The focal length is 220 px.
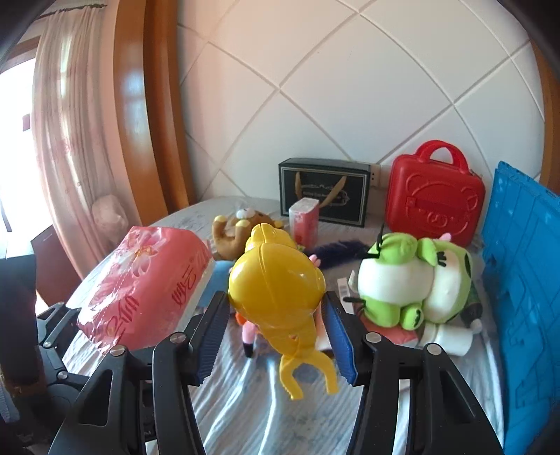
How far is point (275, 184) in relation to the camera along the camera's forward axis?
824 millimetres

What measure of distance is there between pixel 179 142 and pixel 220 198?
0.31 meters

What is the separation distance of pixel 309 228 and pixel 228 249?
7.61 inches

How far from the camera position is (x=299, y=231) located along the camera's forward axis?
506 millimetres

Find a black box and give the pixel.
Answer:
(325,195)

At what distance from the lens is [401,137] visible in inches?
21.46

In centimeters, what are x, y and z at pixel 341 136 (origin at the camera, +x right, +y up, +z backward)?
(21.6, 33.6, -63.0)

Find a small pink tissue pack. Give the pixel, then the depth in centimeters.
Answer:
(304, 220), 49.0 centimeters

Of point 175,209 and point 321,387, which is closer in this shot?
point 321,387

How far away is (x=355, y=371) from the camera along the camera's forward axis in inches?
2.46

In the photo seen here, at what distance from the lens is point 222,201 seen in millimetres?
885

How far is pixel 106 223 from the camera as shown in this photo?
3.737 ft

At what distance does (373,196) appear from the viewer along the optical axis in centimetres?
67.9

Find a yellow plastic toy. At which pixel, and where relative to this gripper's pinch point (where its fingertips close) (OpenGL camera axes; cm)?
(276, 290), offset (-0.1, 1.1, 2.3)

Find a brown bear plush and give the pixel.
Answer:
(238, 230)

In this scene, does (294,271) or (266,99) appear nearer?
(294,271)

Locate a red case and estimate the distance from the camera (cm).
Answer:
(434, 199), 45.0 cm

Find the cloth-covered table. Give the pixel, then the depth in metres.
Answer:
(244, 391), 0.264 metres

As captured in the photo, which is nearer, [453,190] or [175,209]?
[453,190]

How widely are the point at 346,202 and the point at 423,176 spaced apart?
0.791 feet

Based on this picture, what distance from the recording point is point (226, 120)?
0.75 meters

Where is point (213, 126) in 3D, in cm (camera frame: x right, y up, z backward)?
(-25.8, 46.7, -78.5)

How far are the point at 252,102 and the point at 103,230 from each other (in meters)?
1.30
